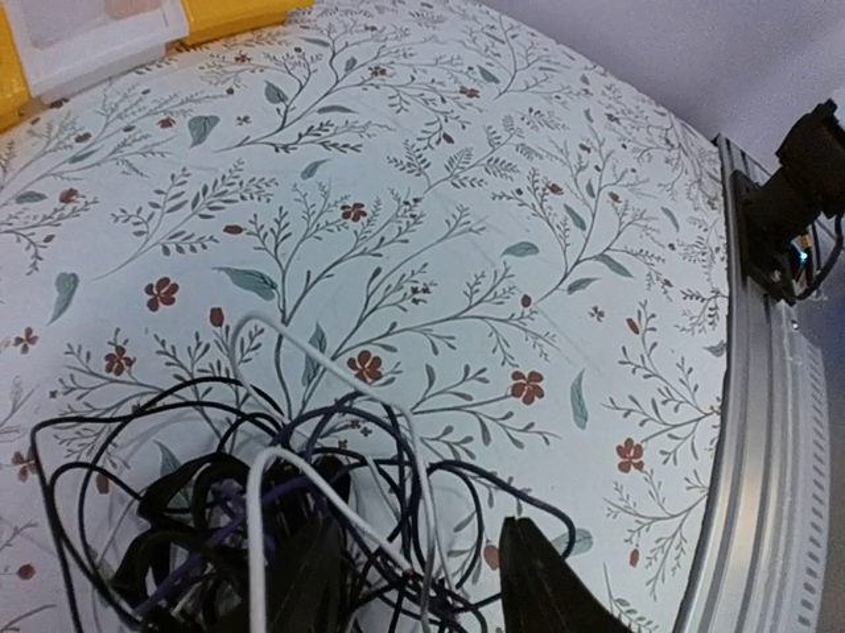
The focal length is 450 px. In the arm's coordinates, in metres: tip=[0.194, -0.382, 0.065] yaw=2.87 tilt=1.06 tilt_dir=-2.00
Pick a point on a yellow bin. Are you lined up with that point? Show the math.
Yellow bin: pixel (213, 19)
Spot straight below the gripper: (373, 550)
Offset right in the image ≈ -0.149 m
Offset up in the image ≈ 0.312 m
Image right, in the arm's axes = (cos(yaw), sin(yaw)) = (cos(2.87), sin(2.87)) = (-0.963, 0.268)
Image up, in the arm's axes = (-sin(yaw), cos(yaw)) = (-0.268, -0.963)
Move = offset right × image right + offset up × image up = -0.149 × (-0.963, 0.268) + 0.312 × (-0.268, -0.963) = (0.060, -0.340) m
Goal = tip + move = (0.194, -0.382) + (0.060, -0.340) = (0.254, -0.722) m
Length of the move = √(0.060² + (-0.340)²) = 0.345 m
Lined up (within 0.02 m)? 0.345 ≥ 0.02, so no
